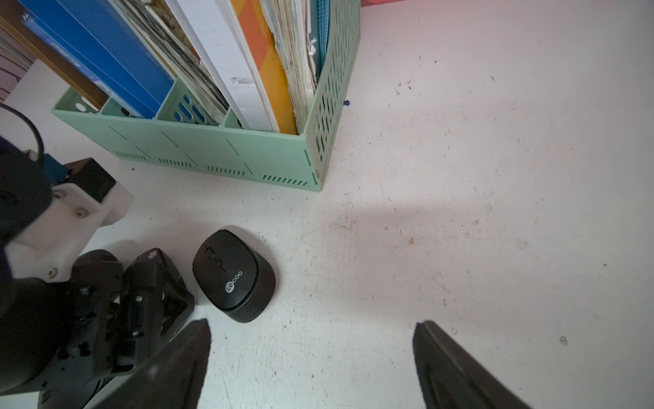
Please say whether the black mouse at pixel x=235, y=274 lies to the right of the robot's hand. No
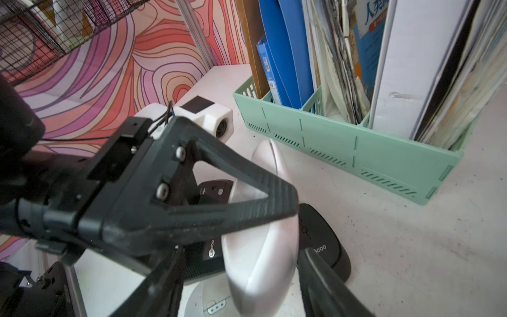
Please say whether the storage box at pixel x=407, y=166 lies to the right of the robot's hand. Yes
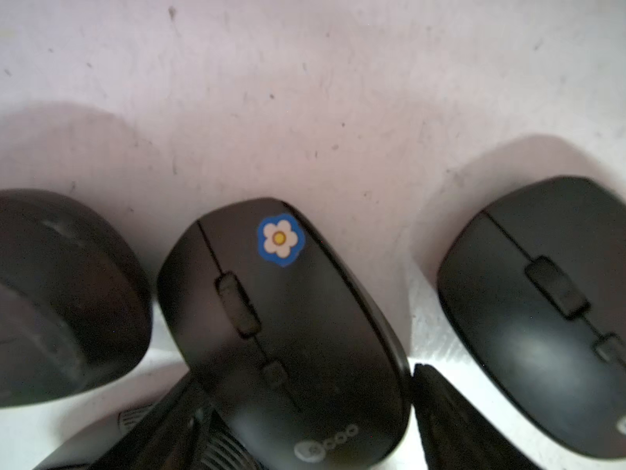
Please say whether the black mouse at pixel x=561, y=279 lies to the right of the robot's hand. Yes
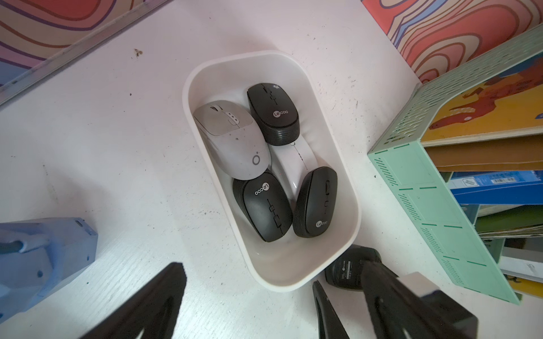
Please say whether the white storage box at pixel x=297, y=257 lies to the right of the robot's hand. Yes
